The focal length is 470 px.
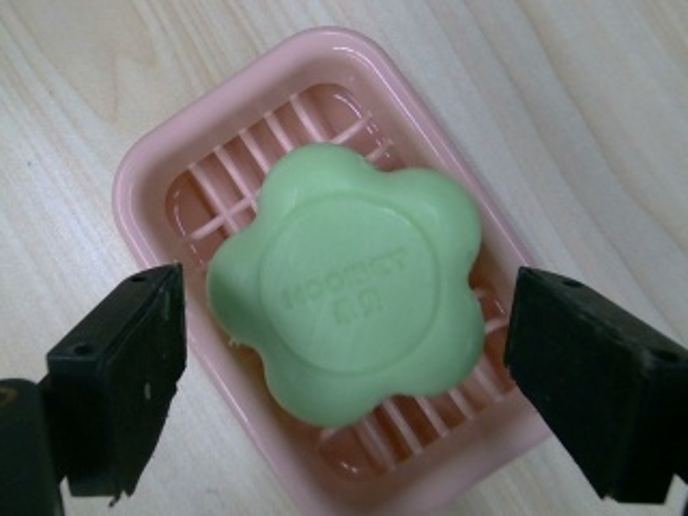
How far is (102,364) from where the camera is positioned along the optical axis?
0.061 meters

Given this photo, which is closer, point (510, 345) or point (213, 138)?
point (510, 345)

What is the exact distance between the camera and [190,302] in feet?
0.387

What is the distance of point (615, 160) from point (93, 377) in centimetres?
16.0

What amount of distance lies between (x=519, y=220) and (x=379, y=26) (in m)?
0.078

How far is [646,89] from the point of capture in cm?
15.7

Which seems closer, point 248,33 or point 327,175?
point 327,175

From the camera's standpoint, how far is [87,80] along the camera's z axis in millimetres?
152

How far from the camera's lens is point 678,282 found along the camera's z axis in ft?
0.511

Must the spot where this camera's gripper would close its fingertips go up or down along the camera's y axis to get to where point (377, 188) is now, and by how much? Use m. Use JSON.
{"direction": "up", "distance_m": 0.021}

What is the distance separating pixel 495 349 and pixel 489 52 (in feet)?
0.309

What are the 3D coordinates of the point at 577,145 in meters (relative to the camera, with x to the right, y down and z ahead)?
(0.074, -0.036, 0.156)

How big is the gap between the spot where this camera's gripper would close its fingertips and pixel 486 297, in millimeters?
48

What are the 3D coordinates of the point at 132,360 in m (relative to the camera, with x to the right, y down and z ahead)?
(-0.032, 0.016, 0.069)

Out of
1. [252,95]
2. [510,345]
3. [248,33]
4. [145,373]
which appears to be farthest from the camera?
[248,33]

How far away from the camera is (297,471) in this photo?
11.6 centimetres

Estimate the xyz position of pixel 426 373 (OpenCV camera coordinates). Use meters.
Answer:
(0.017, 0.024, 0.101)

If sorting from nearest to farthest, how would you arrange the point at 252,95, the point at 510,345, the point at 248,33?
the point at 510,345 < the point at 252,95 < the point at 248,33

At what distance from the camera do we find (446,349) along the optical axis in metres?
0.101

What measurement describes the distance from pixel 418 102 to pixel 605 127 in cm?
7.2

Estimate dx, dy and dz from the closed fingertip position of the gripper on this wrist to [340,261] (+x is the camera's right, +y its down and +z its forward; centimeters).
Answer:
(0.1, -0.6, -1.3)

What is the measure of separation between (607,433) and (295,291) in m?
0.059

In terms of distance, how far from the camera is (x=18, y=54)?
0.151 m

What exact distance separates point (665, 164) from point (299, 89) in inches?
4.65

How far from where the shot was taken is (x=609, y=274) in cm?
15.6

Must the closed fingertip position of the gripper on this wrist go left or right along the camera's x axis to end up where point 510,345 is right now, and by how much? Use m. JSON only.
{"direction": "right", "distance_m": 0.035}
